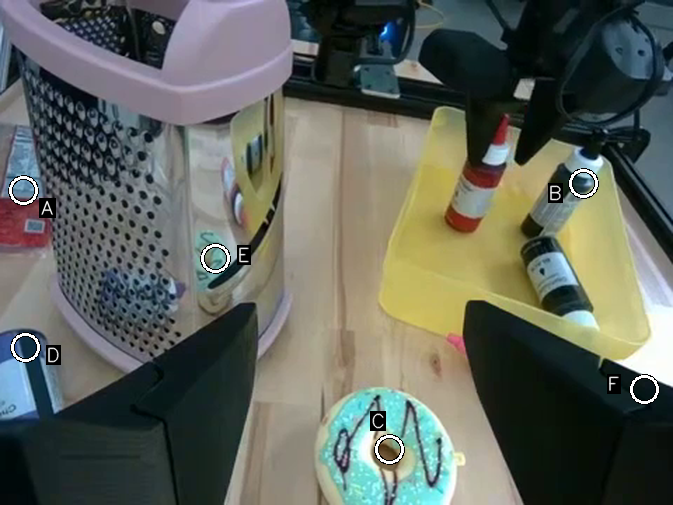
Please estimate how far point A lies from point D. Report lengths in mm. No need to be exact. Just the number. 172
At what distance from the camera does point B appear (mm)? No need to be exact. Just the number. 406
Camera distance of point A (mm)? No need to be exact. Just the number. 370
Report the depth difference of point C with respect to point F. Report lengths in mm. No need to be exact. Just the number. 209
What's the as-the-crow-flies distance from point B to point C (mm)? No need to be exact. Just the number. 291
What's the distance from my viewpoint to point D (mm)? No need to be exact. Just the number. 260
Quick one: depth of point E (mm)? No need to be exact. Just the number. 220
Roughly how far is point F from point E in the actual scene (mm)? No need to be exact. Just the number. 186
